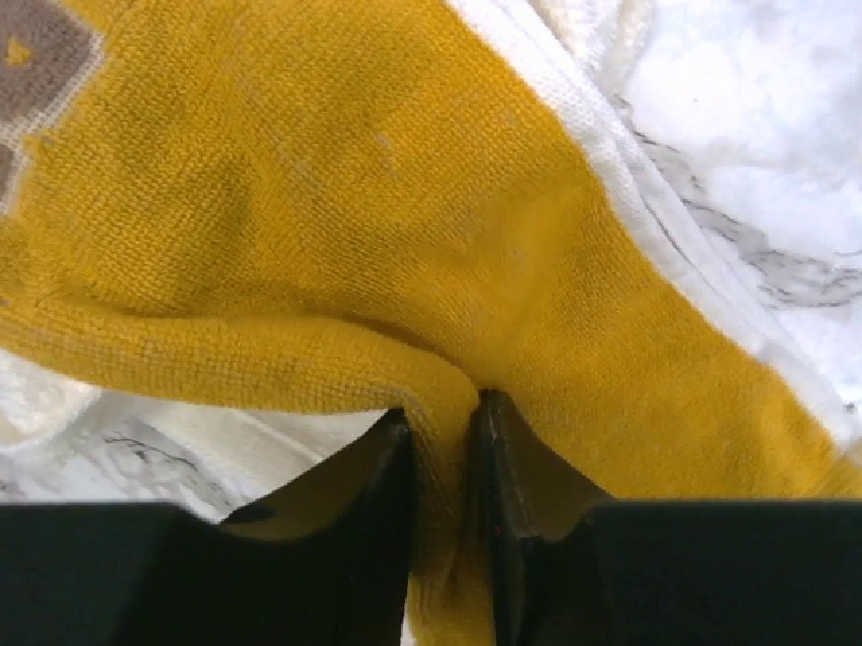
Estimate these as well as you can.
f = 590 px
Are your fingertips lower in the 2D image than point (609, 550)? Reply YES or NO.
NO.

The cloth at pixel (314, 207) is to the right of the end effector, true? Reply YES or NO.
NO.

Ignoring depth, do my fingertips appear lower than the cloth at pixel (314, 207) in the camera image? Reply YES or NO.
YES.

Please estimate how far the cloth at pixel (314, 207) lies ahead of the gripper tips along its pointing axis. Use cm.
1.7

